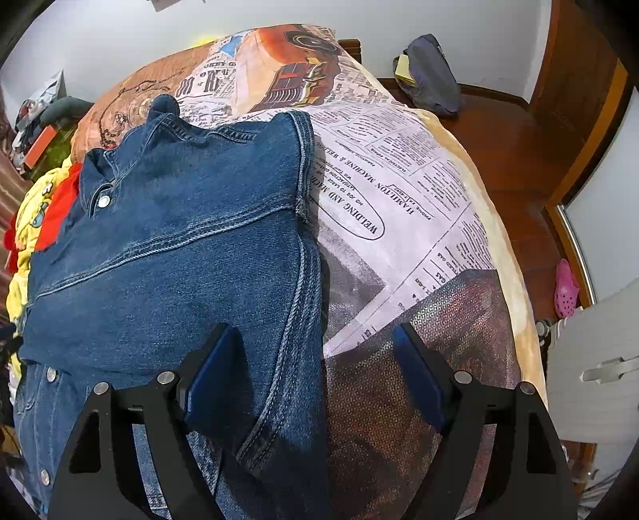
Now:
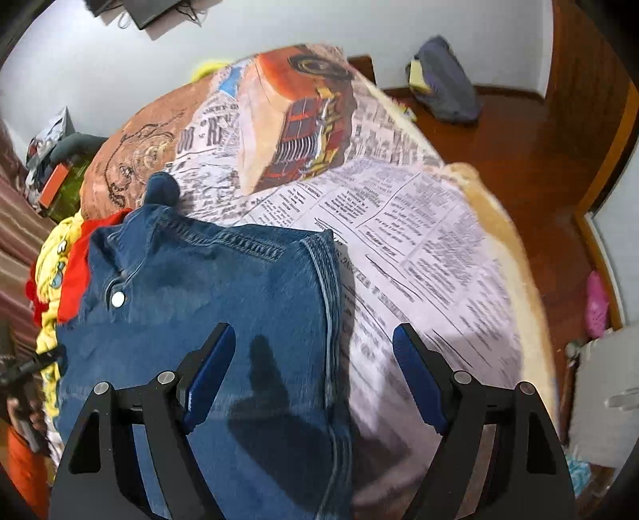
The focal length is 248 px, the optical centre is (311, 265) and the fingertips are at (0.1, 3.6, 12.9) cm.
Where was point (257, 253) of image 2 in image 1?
[246, 140]
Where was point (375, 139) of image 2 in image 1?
[352, 93]
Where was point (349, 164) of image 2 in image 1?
[328, 103]
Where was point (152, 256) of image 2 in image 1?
[149, 151]
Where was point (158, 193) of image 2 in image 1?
[162, 106]
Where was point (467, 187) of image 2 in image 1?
[427, 120]
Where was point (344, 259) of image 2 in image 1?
[319, 143]
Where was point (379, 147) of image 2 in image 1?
[355, 97]
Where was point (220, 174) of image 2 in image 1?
[215, 107]
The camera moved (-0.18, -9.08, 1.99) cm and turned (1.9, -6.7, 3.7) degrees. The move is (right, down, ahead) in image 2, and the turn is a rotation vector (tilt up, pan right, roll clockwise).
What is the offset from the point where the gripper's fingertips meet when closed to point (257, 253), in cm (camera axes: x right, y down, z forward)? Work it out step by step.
Same point in image 1: (246, 140)
Lens distortion: too large to triangulate
Depth by eye ≈ 17.9 cm
Right of the camera = (x - centre x) × depth / focal length = (257 - 311) × 17.9 / 248 = -3.9 cm
Down from the camera = (y - centre y) × depth / focal length = (253 - 265) × 17.9 / 248 = -0.9 cm
From the fingertips = (right, down, depth) - fingertips = (-3.9, -0.9, 17.9) - (0.1, 3.6, 12.9) = (-4.0, -4.5, 5.0) cm
If I closed now, would that point be between the fingertips? no
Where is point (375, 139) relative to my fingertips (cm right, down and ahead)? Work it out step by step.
Same point in image 1: (352, 93)
Lens distortion: too large to triangulate
Depth by eye ≈ 28.7 cm
Right of the camera ≈ 8.4 cm
Down from the camera ≈ -16.5 cm
From the fingertips = (right, down, depth) - fingertips = (8.4, -16.5, 28.7) - (0.1, 3.6, 12.9) = (8.3, -20.1, 15.8) cm
If I closed now, would that point be between the fingertips? no
